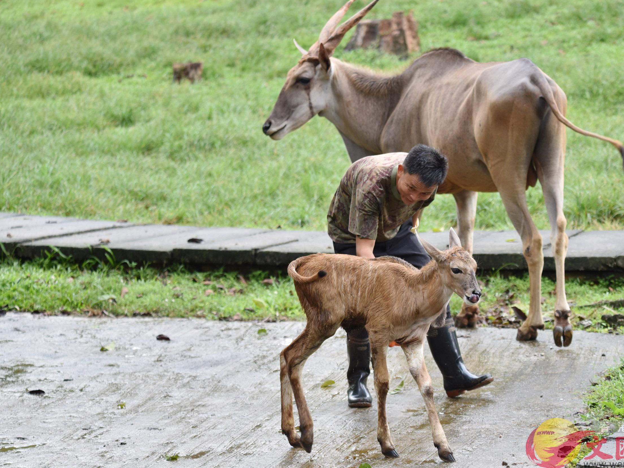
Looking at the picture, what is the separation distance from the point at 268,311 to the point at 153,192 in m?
6.82

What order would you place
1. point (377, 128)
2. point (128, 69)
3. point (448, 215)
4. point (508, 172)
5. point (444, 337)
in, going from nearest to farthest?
point (444, 337)
point (508, 172)
point (377, 128)
point (448, 215)
point (128, 69)

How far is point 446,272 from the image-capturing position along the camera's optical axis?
7.06 metres

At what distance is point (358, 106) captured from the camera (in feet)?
44.9

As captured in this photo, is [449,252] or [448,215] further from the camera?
[448,215]

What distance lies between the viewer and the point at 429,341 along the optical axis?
8.73 metres

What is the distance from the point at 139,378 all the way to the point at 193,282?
4.45 meters

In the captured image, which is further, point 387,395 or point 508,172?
point 508,172

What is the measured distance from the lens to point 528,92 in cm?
1028

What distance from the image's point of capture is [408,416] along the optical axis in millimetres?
8331

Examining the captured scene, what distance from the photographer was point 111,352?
35.4 ft

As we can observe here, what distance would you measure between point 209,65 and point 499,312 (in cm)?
1868

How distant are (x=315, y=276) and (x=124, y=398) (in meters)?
2.12

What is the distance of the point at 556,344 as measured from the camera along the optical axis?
1015 cm

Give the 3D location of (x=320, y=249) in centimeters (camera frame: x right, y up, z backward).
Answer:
(8, -14, -1369)

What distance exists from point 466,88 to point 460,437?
4595 millimetres

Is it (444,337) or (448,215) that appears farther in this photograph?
(448,215)

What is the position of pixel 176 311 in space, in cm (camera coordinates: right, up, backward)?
(-109, -62, -1271)

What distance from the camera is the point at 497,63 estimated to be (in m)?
11.8

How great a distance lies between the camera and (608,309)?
11.4 metres

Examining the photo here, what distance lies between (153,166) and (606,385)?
1312 cm

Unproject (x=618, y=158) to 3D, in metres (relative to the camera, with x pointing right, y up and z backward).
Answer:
(3.53, 0.87, -18.14)

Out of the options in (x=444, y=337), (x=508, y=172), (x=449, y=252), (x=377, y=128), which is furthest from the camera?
(x=377, y=128)
